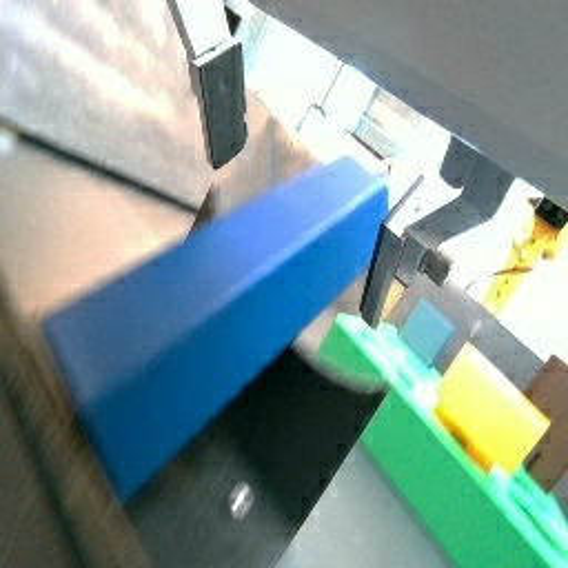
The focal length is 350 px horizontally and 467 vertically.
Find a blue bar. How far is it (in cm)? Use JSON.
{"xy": [149, 358], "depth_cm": 9.2}
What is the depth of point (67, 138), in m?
0.292
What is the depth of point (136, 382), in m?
0.090
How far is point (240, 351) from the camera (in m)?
0.116
